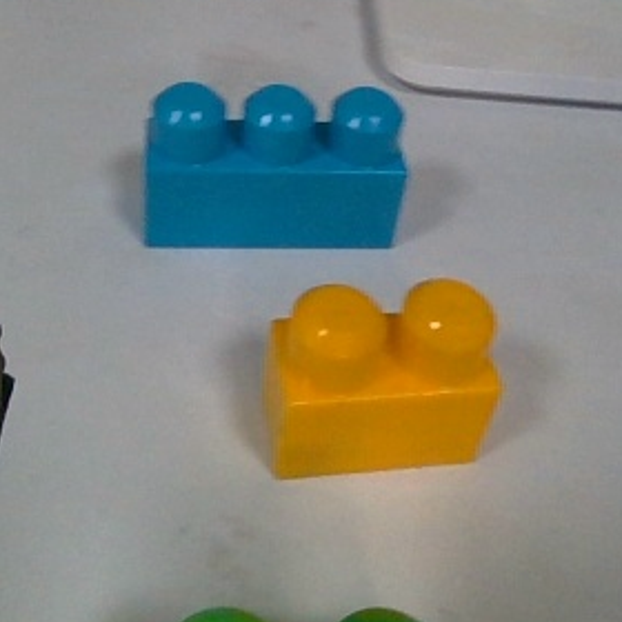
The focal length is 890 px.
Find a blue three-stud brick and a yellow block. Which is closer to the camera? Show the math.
Blue three-stud brick: at (272, 178), depth ≈ 32.0 cm
Yellow block: at (372, 389), depth ≈ 24.6 cm
Compare the depths: 24.6 < 32.0
Answer: yellow block
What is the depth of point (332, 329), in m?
0.237
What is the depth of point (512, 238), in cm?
36.0
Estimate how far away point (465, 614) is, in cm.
23.8
